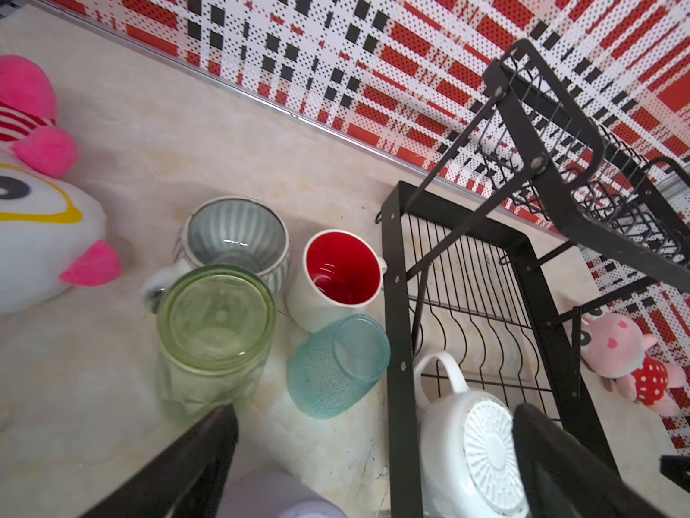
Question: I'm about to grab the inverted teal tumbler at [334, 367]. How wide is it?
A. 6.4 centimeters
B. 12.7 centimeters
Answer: A

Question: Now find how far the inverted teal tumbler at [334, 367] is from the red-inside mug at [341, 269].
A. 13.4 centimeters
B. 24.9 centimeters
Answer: A

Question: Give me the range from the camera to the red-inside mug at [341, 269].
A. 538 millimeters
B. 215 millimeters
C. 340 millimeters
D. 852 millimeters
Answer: C

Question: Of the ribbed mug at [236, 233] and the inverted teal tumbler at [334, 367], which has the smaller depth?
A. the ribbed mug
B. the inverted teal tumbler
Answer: B

